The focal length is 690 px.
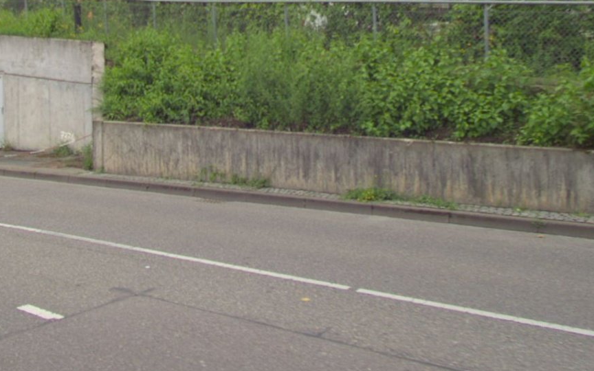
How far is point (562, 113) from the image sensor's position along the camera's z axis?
8.83 meters

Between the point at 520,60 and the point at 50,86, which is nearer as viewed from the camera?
the point at 520,60

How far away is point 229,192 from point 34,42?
8508 millimetres

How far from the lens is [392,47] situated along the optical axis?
36.6 feet

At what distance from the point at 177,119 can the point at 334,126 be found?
307cm

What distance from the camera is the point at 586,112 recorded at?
346 inches

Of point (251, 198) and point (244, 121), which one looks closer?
point (251, 198)

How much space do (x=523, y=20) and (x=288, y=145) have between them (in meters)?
5.21

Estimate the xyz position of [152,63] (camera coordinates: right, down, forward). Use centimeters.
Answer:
(-278, -228, 1297)

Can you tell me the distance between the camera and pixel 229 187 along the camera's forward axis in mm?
10585

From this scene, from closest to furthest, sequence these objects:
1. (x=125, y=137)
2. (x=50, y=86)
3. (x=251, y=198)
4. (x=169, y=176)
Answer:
(x=251, y=198) → (x=169, y=176) → (x=125, y=137) → (x=50, y=86)

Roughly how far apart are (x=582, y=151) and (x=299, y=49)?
5.10 m

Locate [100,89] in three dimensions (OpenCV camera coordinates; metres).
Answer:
(-3.93, -1.84, 13.32)

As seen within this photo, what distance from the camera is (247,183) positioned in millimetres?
10743

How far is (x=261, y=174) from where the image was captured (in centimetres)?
1090

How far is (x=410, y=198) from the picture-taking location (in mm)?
9534

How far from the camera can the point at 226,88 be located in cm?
1224

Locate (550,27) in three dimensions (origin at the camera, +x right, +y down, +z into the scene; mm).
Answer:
(4328, -2697, 12496)

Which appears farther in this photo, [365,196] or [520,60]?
[520,60]

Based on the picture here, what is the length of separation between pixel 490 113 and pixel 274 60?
11.4 feet

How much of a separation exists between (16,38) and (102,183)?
6892 mm

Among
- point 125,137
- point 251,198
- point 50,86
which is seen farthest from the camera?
point 50,86

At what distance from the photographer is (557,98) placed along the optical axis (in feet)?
31.2
